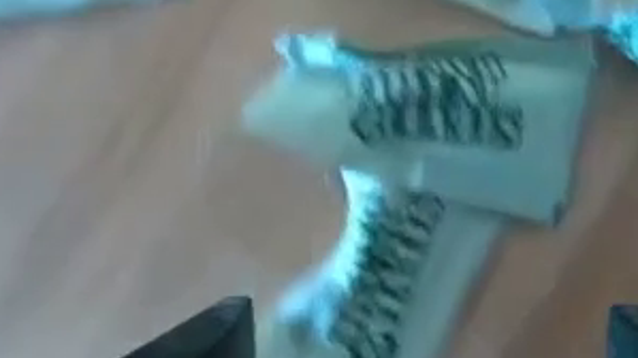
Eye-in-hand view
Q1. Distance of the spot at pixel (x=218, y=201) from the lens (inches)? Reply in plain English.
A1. The estimated depth of the spot at pixel (x=218, y=201) from the camera is 5.2 in.

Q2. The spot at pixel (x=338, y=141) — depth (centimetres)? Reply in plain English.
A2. The camera is separated from the spot at pixel (x=338, y=141) by 12.2 cm.

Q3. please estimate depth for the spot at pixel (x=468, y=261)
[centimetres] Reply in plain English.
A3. Seen from the camera, the spot at pixel (x=468, y=261) lies at a depth of 12.9 cm.

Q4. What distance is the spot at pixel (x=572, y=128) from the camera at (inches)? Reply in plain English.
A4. Along the camera's viewing axis, the spot at pixel (x=572, y=128) is 4.9 in out.

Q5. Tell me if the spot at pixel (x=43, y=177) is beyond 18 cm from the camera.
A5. no

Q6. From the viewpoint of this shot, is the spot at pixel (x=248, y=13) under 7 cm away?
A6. no

